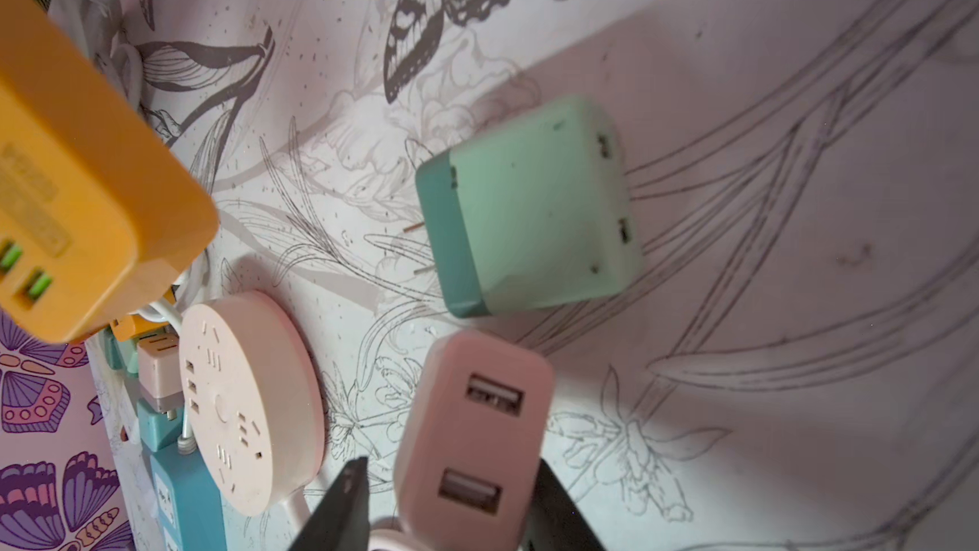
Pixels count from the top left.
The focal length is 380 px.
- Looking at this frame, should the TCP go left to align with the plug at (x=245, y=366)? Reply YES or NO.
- YES
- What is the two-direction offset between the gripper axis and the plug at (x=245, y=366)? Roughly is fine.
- Left by 4 inches; down by 1 inch
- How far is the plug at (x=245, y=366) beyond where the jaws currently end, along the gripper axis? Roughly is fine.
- Approximately 3 inches
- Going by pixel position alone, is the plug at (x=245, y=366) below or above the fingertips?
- Above
